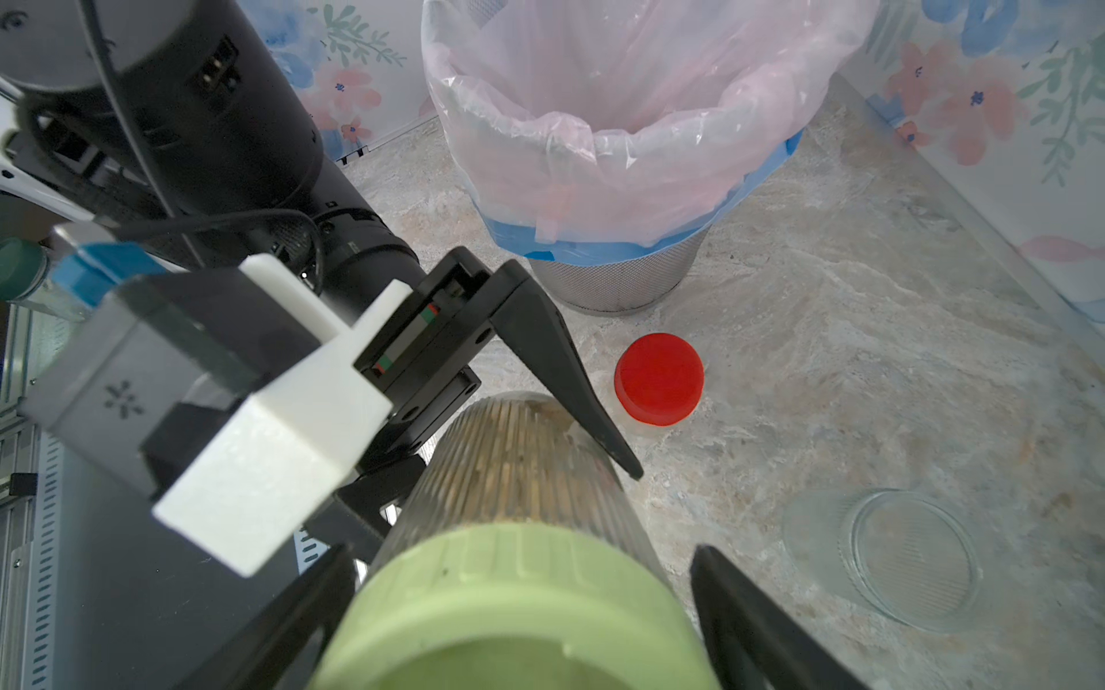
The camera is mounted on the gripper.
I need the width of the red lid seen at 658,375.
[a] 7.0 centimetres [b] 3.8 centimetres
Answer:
[a]
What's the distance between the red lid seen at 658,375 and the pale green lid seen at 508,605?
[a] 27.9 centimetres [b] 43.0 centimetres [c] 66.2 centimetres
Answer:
[a]
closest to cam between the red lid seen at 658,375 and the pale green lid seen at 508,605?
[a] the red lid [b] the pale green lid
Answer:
[b]
